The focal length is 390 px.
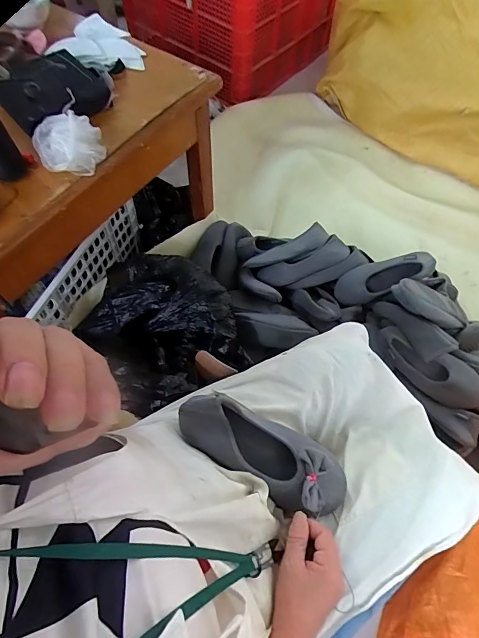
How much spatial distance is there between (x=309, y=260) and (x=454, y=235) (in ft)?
2.27

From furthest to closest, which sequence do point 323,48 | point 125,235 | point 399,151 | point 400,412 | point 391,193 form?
1. point 323,48
2. point 399,151
3. point 391,193
4. point 125,235
5. point 400,412

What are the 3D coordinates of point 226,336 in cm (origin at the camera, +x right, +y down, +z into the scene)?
(-3.0, 3.9, 86.5)

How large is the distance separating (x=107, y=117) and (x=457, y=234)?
3.973ft

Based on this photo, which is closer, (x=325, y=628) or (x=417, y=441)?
(x=325, y=628)

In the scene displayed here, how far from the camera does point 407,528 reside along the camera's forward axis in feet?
1.63

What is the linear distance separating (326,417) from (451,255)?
3.220 feet

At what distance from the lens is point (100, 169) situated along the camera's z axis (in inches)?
24.38

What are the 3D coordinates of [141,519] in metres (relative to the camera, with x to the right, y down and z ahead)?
(-0.076, 0.155, 0.300)

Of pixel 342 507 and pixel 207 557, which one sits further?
pixel 342 507

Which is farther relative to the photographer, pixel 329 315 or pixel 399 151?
pixel 399 151

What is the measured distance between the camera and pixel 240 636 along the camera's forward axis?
29.3 cm

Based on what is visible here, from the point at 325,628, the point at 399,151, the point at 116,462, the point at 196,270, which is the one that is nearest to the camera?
the point at 116,462

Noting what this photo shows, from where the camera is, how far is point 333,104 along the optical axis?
1630mm

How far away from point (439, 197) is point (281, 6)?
0.92 m

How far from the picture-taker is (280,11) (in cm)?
142.4

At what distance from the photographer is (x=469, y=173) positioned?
4.617ft

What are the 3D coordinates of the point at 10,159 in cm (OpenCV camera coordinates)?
(-32.8, -22.8, 55.7)

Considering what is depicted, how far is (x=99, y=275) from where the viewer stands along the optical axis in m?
1.06

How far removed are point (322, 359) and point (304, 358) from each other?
0.087ft

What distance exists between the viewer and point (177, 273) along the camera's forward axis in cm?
87.5

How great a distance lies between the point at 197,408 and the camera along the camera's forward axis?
50.1 cm

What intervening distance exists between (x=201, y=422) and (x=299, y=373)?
174mm
